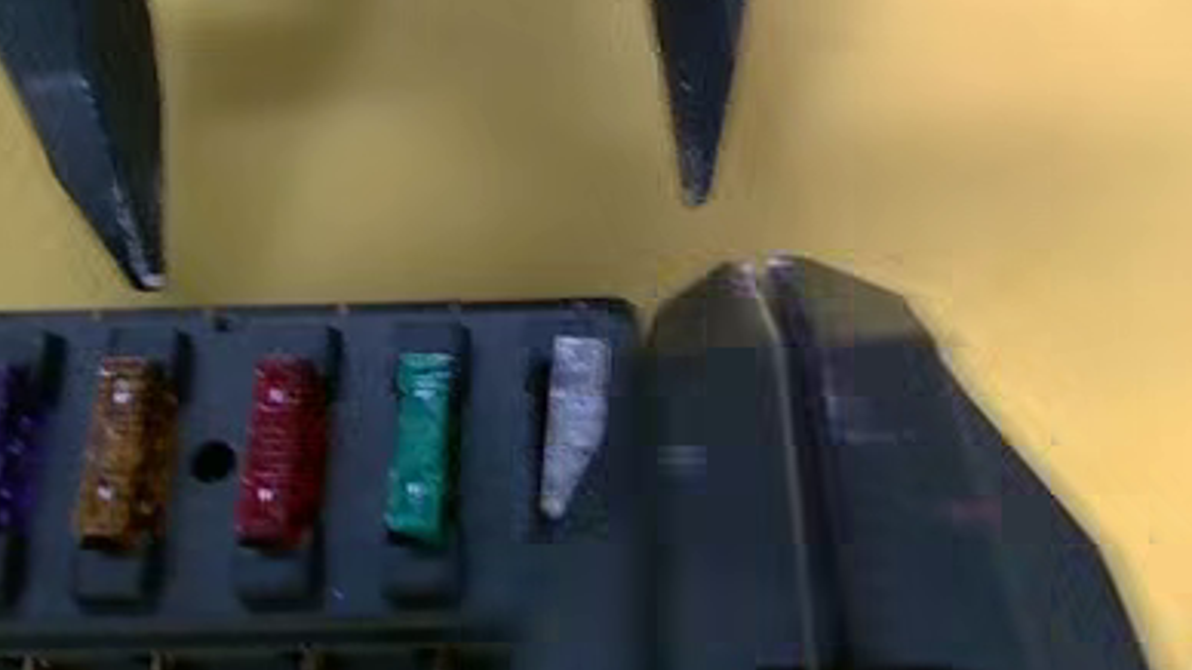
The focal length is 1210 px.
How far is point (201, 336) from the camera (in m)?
0.15
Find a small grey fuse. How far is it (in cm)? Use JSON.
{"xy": [579, 367], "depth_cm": 14.3}
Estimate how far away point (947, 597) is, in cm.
6.1
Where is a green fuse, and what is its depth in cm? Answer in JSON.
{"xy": [422, 462], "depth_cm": 13.6}
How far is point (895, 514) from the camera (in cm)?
6.5
